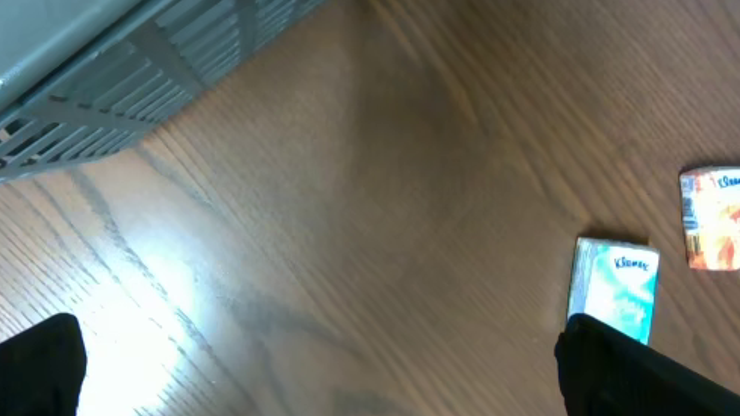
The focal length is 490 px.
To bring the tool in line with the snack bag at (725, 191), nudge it right.
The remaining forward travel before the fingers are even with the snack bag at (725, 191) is 242 millimetres.
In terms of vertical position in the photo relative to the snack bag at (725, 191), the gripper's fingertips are further down.
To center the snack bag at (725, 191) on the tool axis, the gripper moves 298 millimetres to the right and 97 millimetres down.
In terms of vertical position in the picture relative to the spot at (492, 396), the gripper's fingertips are further up.
